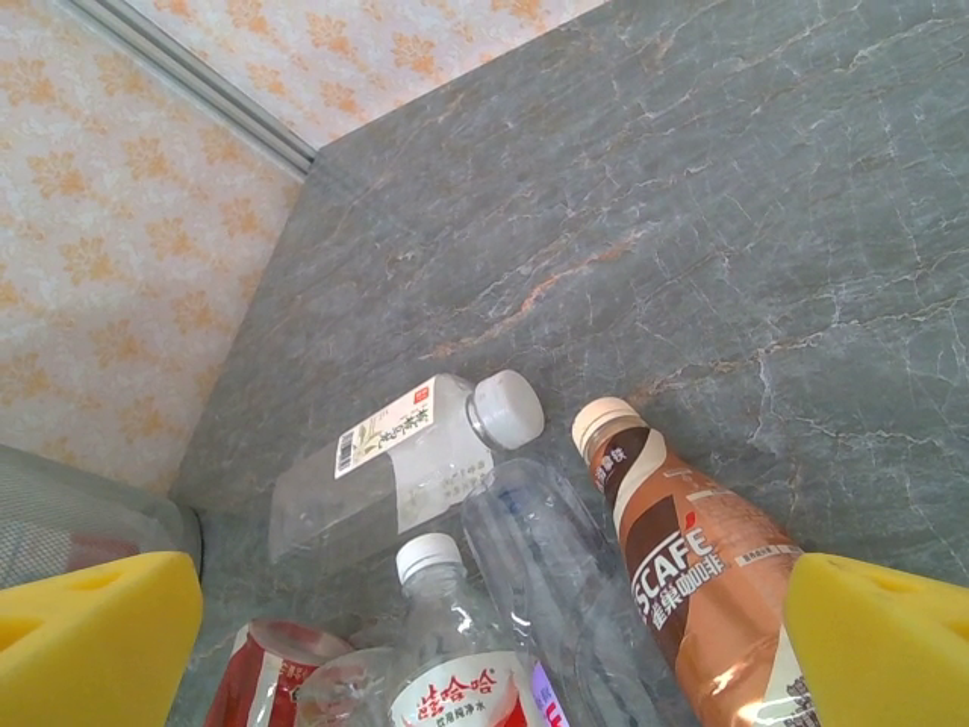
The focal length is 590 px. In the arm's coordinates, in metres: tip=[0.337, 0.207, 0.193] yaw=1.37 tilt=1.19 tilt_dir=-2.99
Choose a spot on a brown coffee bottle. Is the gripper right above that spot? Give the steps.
Brown coffee bottle: at (689, 583)
Where the gripper would land: (754, 659)
Error right in the picture ≈ -0.015 m
Error up in the picture ≈ 0.023 m
Picture right, in the arm's axes = (cos(yaw), sin(yaw)) = (cos(1.37), sin(1.37)) = (0.199, 0.980)
Picture up, in the arm's axes = (-sin(yaw), cos(yaw)) = (-0.980, 0.199)
Move = error right · picture right + error up · picture up = -0.015 · (0.199, 0.980) + 0.023 · (-0.980, 0.199) = (-0.026, -0.010) m
Goal = tip + move = (0.337, 0.207) + (-0.026, -0.010) = (0.311, 0.197) m
Distance to move = √((-0.026)² + (-0.010)²) = 0.028 m
Lined up (within 0.02 m)? 0.028 ≥ 0.02, so no
